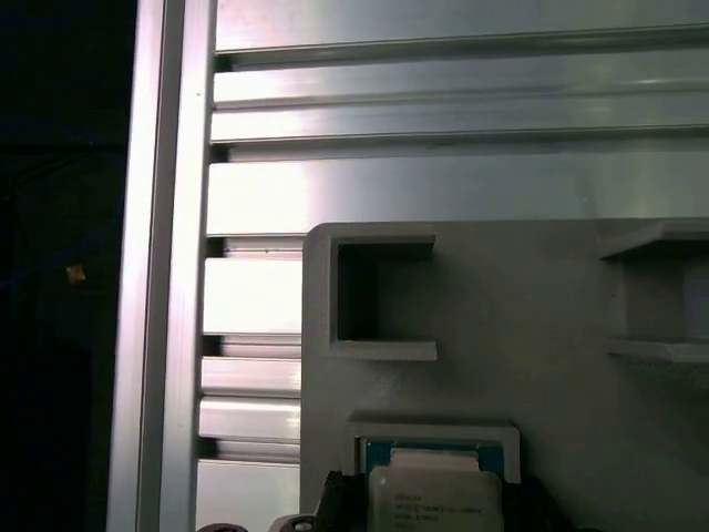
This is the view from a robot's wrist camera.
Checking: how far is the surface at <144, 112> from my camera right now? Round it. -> 18 cm
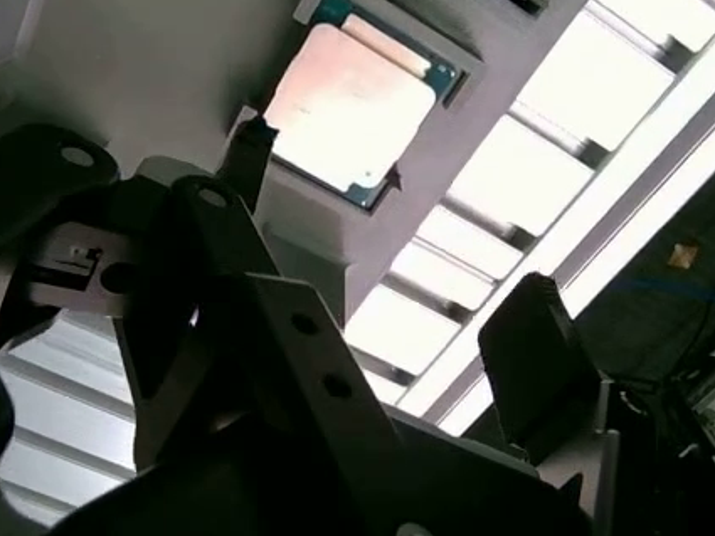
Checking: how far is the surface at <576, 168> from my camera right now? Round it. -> 24 cm
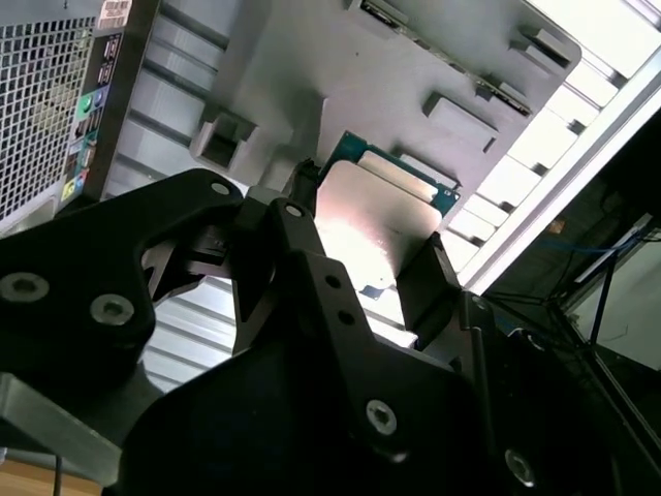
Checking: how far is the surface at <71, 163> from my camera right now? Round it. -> 28 cm
